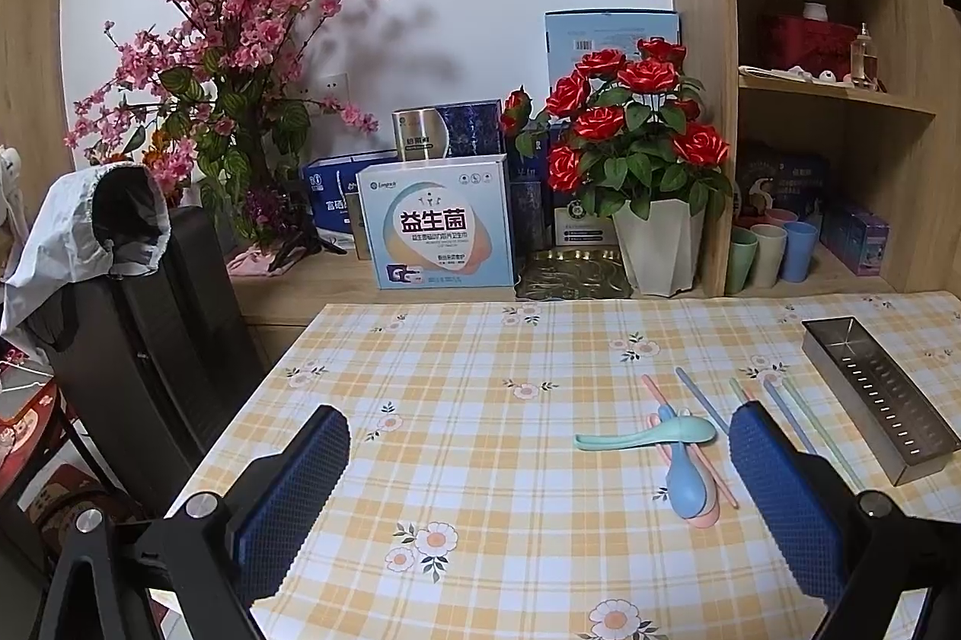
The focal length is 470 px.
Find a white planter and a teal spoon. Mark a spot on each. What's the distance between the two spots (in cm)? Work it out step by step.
White planter: at (659, 249), depth: about 73.6 cm
Teal spoon: at (684, 427), depth: about 44.2 cm
Offset in the image plane: about 20.1 cm
Depth offset = 73.6 - 44.2 = 29.4 cm
Distance = sqrt(offset in the image plane^2 + depth offset^2) = sqrt(20.1^2 + 29.4^2) = 35.6 cm
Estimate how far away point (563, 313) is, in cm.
71.8
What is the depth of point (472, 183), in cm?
78.8
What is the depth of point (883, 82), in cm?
69.1
